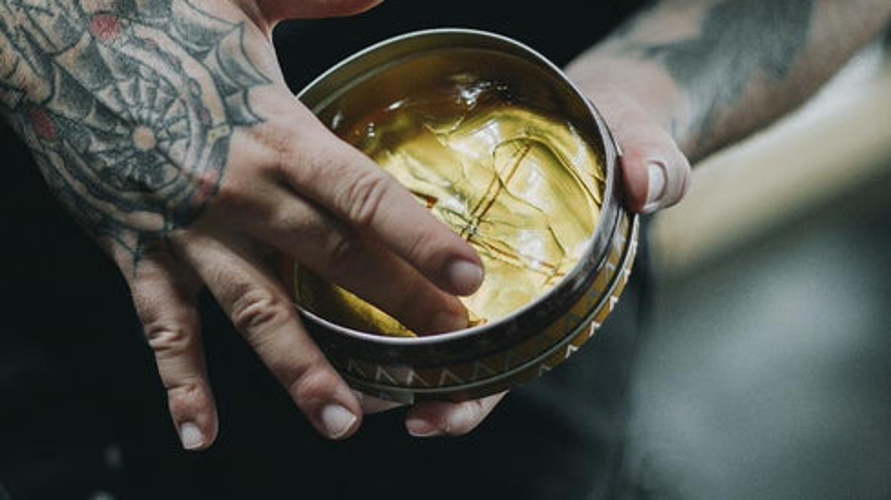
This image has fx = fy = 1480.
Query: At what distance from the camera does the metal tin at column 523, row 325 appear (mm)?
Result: The camera is 454 millimetres from the metal tin at column 523, row 325.
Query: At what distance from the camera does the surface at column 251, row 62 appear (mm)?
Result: The camera is 542 millimetres from the surface at column 251, row 62.
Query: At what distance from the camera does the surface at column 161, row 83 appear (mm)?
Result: The camera is 554 millimetres from the surface at column 161, row 83.
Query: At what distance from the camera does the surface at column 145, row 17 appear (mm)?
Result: The camera is 566 millimetres from the surface at column 145, row 17.
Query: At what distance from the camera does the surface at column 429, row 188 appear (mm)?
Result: The camera is 525 millimetres from the surface at column 429, row 188.
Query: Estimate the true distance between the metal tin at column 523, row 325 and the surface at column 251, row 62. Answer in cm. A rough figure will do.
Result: It's about 15 centimetres.
